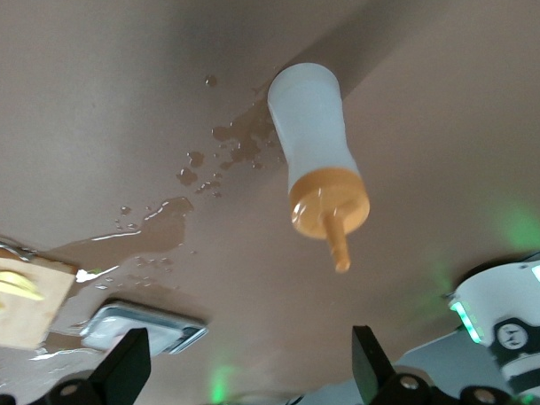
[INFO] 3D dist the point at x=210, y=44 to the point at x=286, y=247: 31 cm
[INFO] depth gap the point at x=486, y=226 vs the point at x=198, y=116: 16 cm
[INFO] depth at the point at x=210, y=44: 30 cm
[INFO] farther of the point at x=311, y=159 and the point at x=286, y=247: the point at x=286, y=247
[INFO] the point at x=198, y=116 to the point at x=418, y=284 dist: 51 cm
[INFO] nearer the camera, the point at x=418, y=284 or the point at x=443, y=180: the point at x=443, y=180
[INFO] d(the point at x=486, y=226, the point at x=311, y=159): 41 cm
